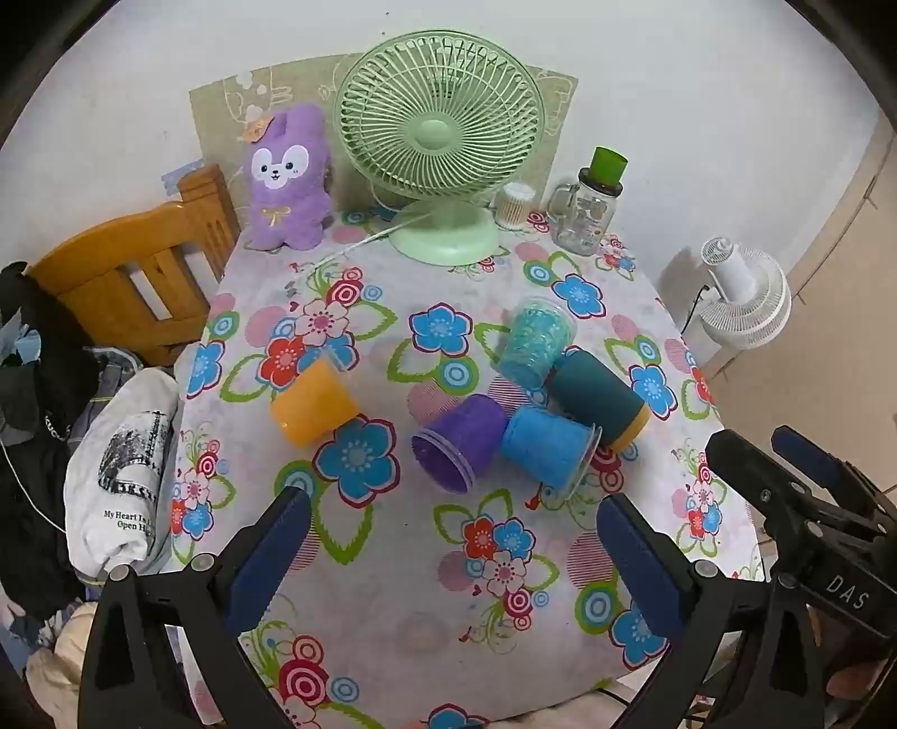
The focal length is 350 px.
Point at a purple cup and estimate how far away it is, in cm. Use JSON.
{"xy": [459, 444], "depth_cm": 26.9}
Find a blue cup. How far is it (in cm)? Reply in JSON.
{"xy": [543, 330], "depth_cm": 34.7}
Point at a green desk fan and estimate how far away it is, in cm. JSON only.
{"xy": [440, 115], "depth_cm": 24.5}
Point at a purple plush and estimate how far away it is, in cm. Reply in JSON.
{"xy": [287, 163], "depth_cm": 35.7}
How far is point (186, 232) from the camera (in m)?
0.41
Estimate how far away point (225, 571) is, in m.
0.07
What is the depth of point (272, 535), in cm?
8.5
